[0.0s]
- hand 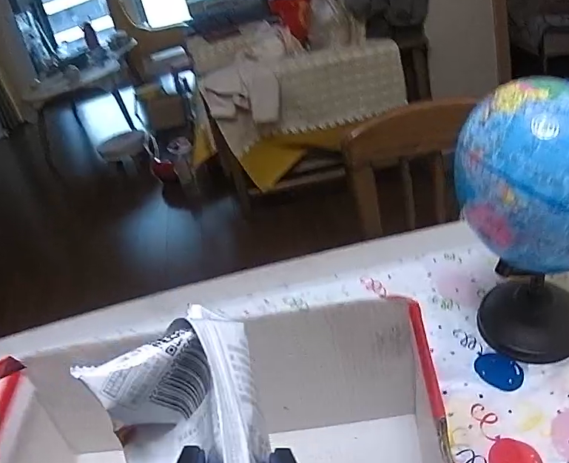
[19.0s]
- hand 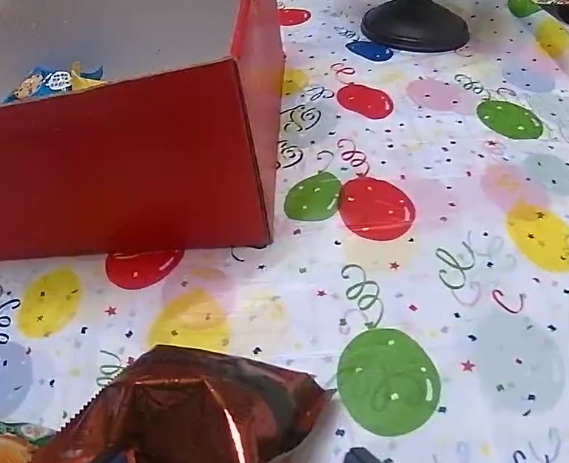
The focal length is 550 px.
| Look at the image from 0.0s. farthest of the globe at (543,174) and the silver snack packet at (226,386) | globe |
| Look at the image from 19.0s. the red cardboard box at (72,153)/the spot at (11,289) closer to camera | red cardboard box at (72,153) |
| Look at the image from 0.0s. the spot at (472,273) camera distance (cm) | 49.5 |
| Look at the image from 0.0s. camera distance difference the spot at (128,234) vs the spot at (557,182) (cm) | 198.3 |
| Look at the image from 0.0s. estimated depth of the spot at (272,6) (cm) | 257.9 |
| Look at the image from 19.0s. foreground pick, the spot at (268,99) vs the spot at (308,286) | spot at (308,286) |
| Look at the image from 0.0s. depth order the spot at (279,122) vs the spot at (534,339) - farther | spot at (279,122) |
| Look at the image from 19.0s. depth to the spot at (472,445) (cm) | 19.5 |
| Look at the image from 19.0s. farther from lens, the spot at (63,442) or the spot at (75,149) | spot at (75,149) |
